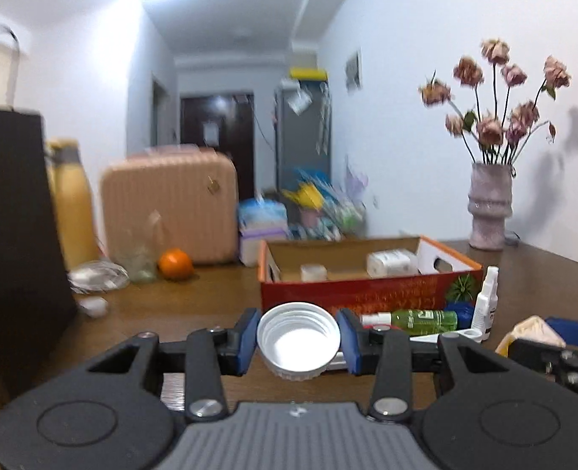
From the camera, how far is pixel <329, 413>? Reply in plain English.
About 6.1 cm from the camera.
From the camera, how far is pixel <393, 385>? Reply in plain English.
About 6.8 cm from the camera.
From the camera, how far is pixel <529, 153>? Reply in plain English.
About 76.4 cm from the camera.
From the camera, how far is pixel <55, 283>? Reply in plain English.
About 36.7 cm from the camera.
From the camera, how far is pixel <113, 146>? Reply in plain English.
About 244.5 cm from the camera.
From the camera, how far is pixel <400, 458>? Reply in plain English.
About 4.3 cm from the camera.
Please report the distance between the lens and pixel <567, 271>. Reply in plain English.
Close to 54.1 cm.
